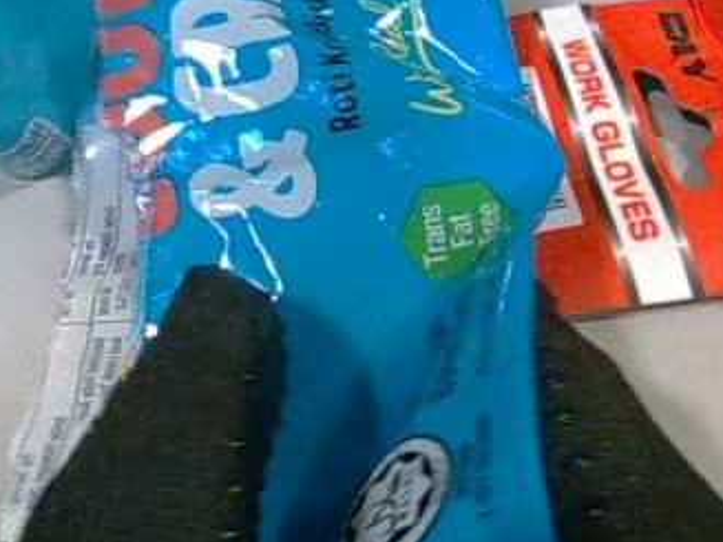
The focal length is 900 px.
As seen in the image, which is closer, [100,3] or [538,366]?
[538,366]

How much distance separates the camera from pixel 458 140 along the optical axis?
118 mm

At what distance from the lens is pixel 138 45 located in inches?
5.05

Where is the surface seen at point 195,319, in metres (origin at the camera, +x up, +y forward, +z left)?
(-0.005, 0.093, 0.018)

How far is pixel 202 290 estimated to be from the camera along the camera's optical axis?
0.331 ft

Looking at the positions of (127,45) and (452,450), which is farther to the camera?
(127,45)

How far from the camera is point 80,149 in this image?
13.0 cm

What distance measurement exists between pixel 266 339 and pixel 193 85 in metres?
0.05

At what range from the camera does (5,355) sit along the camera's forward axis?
0.362ft

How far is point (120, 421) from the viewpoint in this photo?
0.07 metres

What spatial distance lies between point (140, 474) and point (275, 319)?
0.04 meters

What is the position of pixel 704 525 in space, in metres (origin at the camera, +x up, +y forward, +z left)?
(-0.018, 0.067, -0.025)

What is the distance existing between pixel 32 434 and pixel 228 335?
31 millimetres

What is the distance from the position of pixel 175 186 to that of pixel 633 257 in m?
0.06

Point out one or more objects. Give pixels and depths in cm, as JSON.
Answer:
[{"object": "blue cookie wrapper", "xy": [321, 155], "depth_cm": 12.0}]

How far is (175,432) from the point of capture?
6.9cm

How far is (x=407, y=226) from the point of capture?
111mm

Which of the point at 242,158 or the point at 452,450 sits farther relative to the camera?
the point at 242,158
